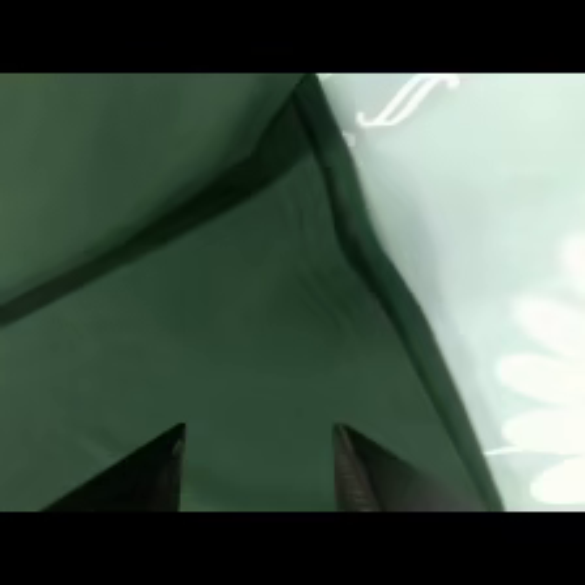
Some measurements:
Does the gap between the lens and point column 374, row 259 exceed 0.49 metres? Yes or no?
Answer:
no
